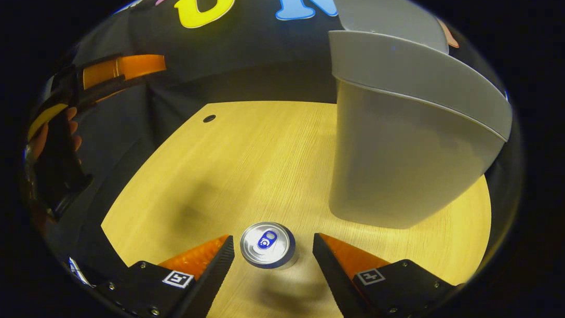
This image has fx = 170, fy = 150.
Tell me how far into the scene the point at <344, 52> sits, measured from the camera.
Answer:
Estimated at 0.084 metres.
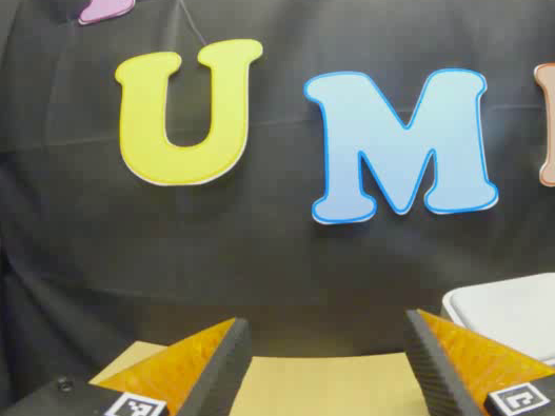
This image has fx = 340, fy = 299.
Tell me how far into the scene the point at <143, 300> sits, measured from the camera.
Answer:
Estimated at 0.746 metres.
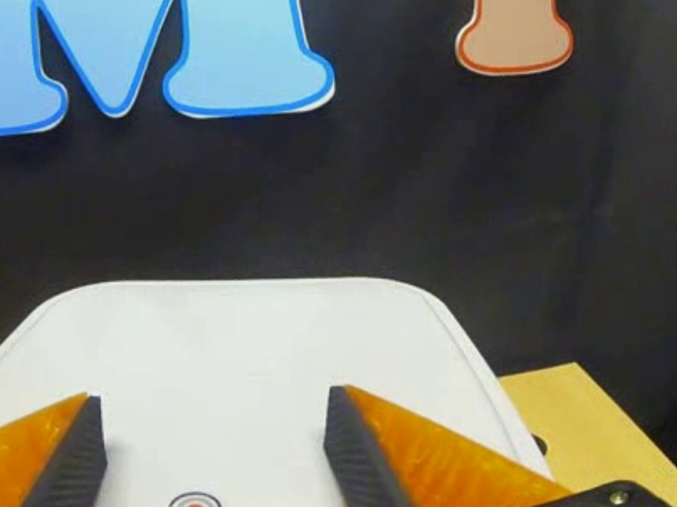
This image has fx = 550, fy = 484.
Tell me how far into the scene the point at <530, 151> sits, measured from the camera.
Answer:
Estimated at 0.531 metres.
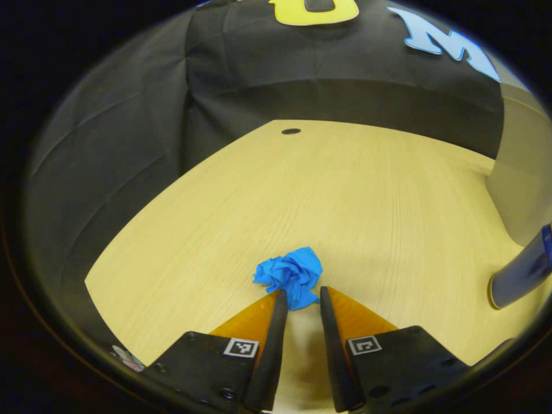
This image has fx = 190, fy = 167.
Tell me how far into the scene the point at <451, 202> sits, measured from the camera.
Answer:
Estimated at 0.185 metres.
